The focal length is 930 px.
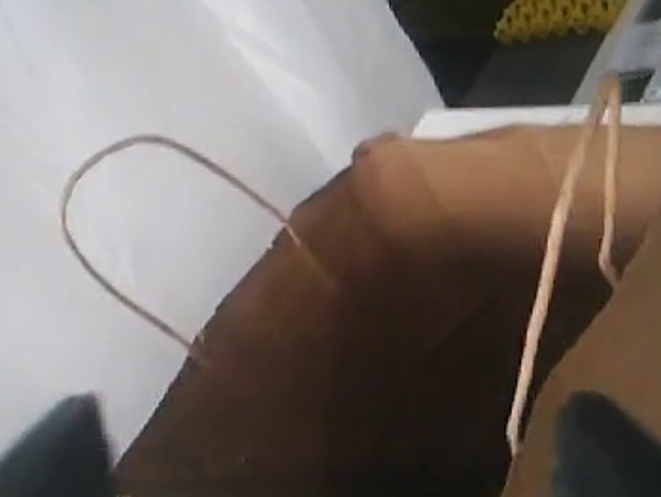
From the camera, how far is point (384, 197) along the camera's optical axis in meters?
0.483

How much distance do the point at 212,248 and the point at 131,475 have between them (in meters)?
0.435

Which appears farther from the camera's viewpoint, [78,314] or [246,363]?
[78,314]

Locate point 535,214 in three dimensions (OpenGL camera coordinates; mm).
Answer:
(98, 16, -448)

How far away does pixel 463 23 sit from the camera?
232.5 centimetres

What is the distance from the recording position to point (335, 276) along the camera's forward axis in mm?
489

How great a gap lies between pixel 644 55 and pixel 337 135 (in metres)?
1.193

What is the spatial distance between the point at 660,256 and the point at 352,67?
639 millimetres

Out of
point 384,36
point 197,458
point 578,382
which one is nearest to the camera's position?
point 578,382

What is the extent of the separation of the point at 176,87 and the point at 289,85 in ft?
0.449

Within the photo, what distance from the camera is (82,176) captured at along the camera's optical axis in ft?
2.365

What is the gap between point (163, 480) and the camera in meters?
0.425

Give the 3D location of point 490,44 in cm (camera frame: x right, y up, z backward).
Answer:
(38.1, 48.7, -221.0)

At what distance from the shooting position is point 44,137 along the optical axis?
69.5 cm

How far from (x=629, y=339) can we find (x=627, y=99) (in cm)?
162.9

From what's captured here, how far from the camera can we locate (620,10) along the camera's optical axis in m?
2.050

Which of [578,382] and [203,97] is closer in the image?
[578,382]

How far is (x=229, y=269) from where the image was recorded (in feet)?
2.810

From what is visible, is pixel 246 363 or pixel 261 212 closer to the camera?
pixel 246 363

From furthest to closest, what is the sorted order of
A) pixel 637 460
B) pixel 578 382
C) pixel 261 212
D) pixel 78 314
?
pixel 261 212, pixel 78 314, pixel 578 382, pixel 637 460

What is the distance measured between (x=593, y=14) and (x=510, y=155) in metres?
1.784

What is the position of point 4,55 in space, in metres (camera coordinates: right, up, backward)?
(-0.234, 0.139, -0.665)

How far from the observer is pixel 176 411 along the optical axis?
428 millimetres
